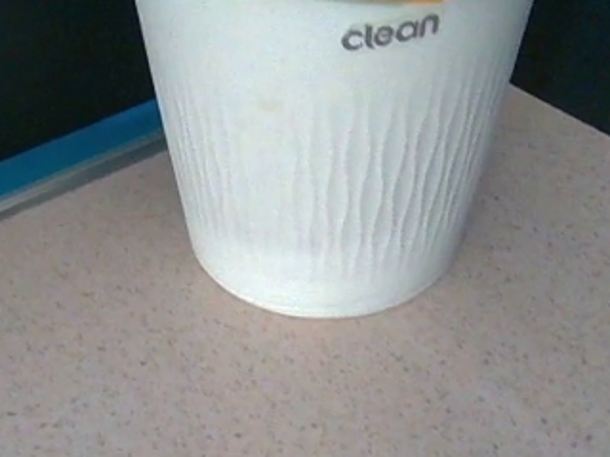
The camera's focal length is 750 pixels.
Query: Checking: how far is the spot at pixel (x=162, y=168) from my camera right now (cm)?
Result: 68.9 cm
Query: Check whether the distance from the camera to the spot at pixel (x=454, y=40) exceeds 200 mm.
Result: yes
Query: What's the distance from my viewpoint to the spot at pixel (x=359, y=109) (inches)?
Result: 16.6 in
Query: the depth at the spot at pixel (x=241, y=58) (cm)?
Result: 40.6 cm
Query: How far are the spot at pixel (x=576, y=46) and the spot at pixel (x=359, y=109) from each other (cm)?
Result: 37.4 cm
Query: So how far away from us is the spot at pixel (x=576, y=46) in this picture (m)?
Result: 0.717 m
